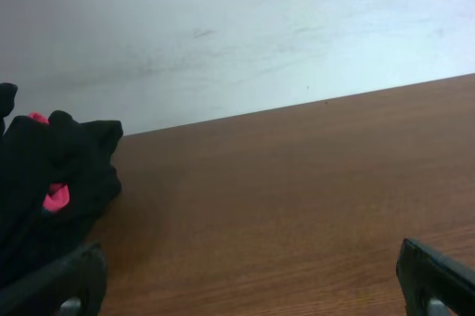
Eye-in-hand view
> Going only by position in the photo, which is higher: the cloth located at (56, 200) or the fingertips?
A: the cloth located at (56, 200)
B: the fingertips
A
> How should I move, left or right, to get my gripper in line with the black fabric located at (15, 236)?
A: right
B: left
B
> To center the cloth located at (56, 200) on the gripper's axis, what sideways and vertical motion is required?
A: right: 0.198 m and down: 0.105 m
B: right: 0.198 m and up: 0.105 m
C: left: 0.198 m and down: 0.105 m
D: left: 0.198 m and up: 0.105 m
C
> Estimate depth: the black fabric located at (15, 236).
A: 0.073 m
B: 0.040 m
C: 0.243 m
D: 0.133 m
C
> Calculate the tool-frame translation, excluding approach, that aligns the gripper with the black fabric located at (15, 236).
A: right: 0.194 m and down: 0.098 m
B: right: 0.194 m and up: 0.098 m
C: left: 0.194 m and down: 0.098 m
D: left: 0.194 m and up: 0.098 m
C
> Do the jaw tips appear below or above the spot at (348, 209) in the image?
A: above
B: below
B
